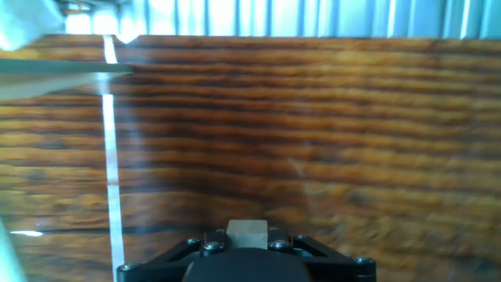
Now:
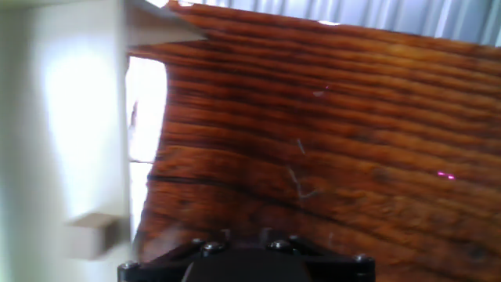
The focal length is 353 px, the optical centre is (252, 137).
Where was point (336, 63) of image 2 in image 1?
[282, 80]
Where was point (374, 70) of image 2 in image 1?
[326, 81]
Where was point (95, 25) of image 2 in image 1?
out of view
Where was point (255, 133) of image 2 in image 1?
[207, 169]
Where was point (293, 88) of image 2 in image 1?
[240, 114]
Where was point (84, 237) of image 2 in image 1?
out of view
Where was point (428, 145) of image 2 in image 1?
[401, 158]
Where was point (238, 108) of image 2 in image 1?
[183, 144]
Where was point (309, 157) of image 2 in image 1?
[270, 188]
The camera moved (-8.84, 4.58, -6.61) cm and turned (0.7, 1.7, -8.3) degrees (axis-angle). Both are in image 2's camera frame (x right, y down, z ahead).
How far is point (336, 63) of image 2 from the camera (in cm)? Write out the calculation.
Same point in image 1: (282, 80)
Lens distortion: small
Without the rotation = (282, 80) rotated by (-0.7, -1.7, 8.3) degrees = (279, 89)
Disparity in x = 279 - 336 = -57 px
Pixels from centre = 279 - 252 = 27 px
Depth = (focal length * move right - pixels from centre * move ahead) / disparity = (353 * (-8.84) - 27 * (-6.61)) / (-57) = (-3120.52 - (-178.47)) / (-57) = -2942.05 / (-57) = 51.6 cm
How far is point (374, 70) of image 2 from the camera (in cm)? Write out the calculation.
Same point in image 1: (326, 81)
Lens distortion: small
Without the rotation = (326, 81) rotated by (-0.7, -1.7, 8.3) degrees = (322, 96)
Disparity in x = 322 - 374 = -52 px
Pixels from centre = 322 - 252 = 70 px
Depth = (focal length * move right - pixels from centre * move ahead) / disparity = (353 * (-8.84) - 70 * (-6.61)) / (-52) = (-3120.52 - (-462.7)) / (-52) = -2657.82 / (-52) = 51.1 cm
